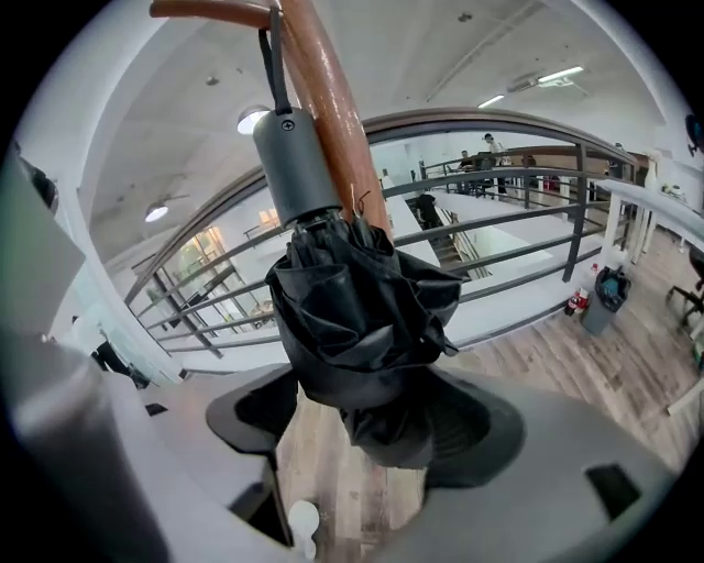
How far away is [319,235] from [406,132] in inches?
23.65

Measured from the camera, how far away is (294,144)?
2.80 inches

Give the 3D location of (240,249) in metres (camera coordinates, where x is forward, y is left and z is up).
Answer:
(0.658, 0.525, 0.155)

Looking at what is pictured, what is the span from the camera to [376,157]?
18.543 ft

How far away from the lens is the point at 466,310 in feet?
2.669

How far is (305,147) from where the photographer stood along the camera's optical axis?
0.241 ft

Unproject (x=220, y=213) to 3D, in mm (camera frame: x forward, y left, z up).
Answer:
(559, 572, 293)

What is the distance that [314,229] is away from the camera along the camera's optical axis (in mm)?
79

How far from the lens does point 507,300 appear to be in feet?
2.556

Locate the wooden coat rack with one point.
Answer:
(330, 100)

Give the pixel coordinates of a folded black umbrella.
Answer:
(363,319)

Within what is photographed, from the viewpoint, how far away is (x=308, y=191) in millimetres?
77

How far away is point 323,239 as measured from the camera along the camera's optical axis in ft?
0.249
